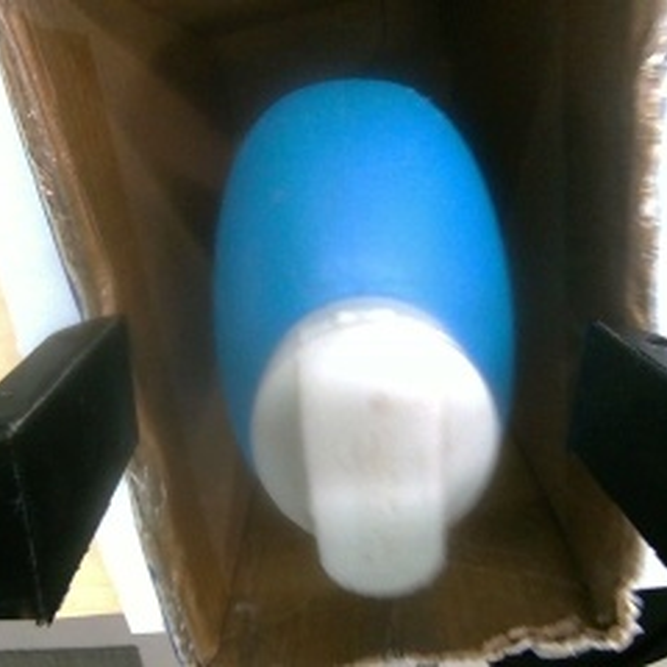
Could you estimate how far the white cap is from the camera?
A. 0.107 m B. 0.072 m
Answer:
B
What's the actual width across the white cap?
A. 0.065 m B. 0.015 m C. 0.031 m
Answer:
C
